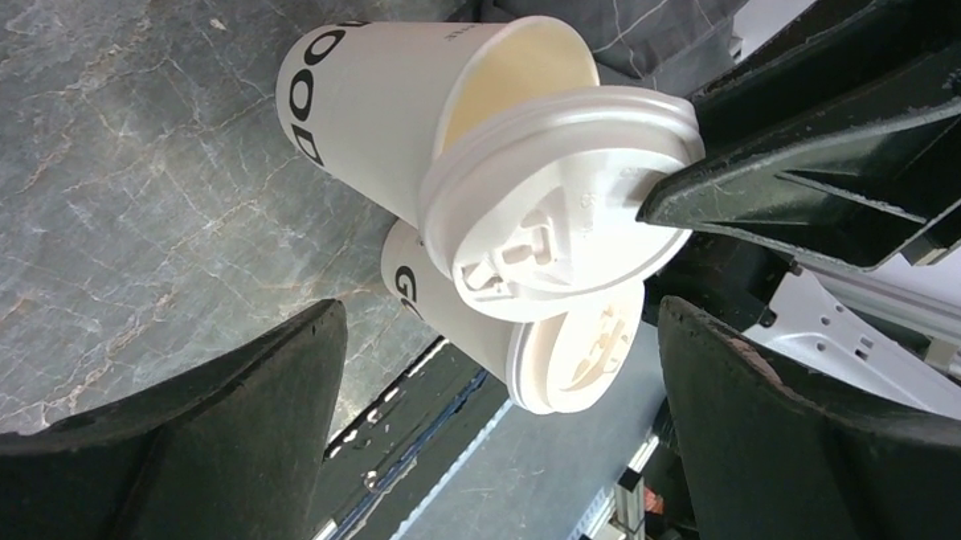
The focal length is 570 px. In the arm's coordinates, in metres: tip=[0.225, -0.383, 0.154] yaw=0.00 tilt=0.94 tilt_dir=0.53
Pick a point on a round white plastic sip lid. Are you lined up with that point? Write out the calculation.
Round white plastic sip lid: at (534, 189)
Where the gripper would land if lowered vertically: (445, 283)
Gap right in the image ≈ 0.016 m
Gap up in the image ≈ 0.028 m
Image right, in the arm's axes = (cos(yaw), sin(yaw)) = (cos(0.00), sin(0.00)) = (1.000, 0.000)
Image up, in the arm's axes = (-sin(yaw), cos(yaw)) = (0.000, 1.000)
Move = gap right × image right + gap up × image up = 0.016 × (1.000, 0.000) + 0.028 × (0.000, 1.000) = (0.016, 0.028) m
New position = tip + move = (0.225, -0.383) + (0.016, 0.028) = (0.241, -0.355) m
Length of the move = √(0.016² + 0.028²) = 0.032 m
Lined up (within 0.02 m)? 0.032 ≥ 0.02, so no
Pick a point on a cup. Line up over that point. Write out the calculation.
Cup: at (553, 358)
Where the gripper would land if lowered vertically: (445, 283)
Gap right in the image ≈ 0.065 m
Gap up in the image ≈ -0.070 m
Image right, in the arm's axes = (cos(yaw), sin(yaw)) = (cos(0.00), sin(0.00)) = (1.000, 0.000)
Image up, in the arm's axes = (-sin(yaw), cos(yaw)) = (0.000, 1.000)
Move = gap right × image right + gap up × image up = 0.065 × (1.000, 0.000) + (-0.070) × (0.000, 1.000) = (0.065, -0.070) m
New position = tip + move = (0.225, -0.383) + (0.065, -0.070) = (0.290, -0.453) m
Length of the move = √(0.065² + (-0.070)²) = 0.096 m
Lined up before moving (within 0.02 m)? 0.096 ≥ 0.02, so no
